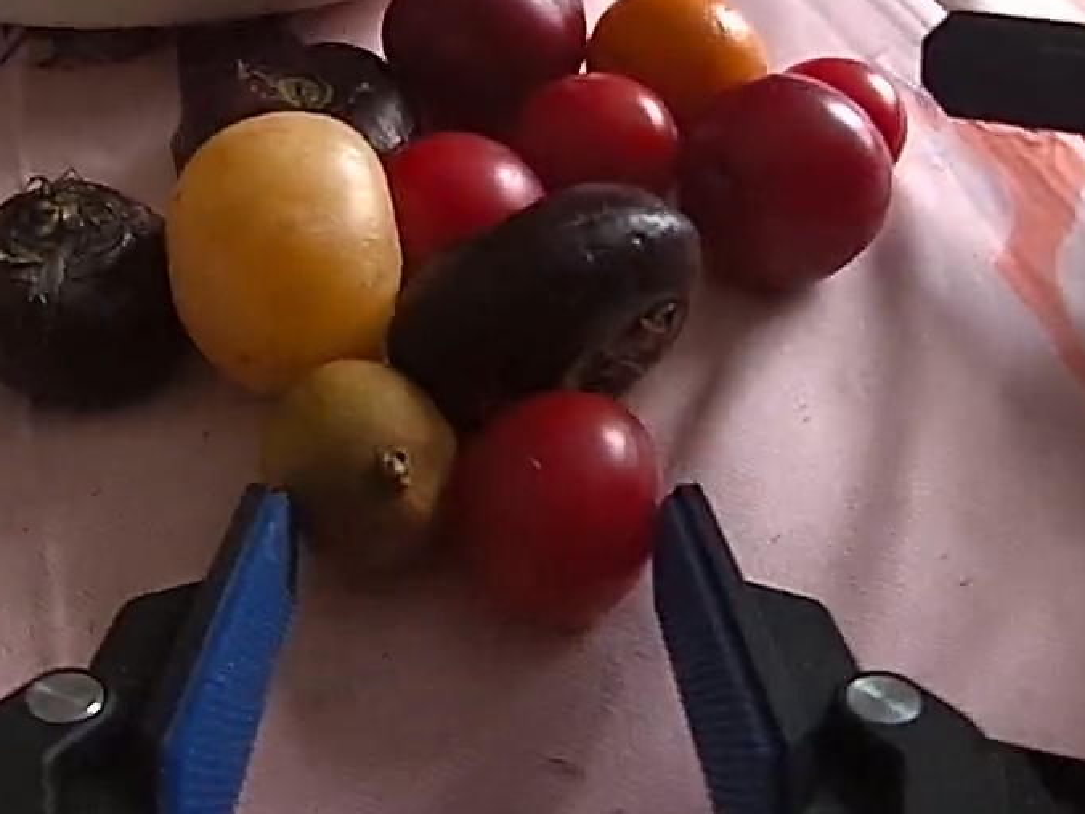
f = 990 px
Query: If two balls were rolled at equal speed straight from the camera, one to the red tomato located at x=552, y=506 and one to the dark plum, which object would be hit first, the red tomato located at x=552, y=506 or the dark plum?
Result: The red tomato
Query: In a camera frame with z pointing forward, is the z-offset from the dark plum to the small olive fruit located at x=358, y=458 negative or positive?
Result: Negative
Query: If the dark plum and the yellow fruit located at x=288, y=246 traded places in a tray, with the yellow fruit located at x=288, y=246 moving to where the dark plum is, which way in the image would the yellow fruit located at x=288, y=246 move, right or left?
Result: Right
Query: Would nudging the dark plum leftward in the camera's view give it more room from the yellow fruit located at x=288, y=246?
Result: No
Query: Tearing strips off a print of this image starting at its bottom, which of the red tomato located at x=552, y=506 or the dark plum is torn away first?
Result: The red tomato
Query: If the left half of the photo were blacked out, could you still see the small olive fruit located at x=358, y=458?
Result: No
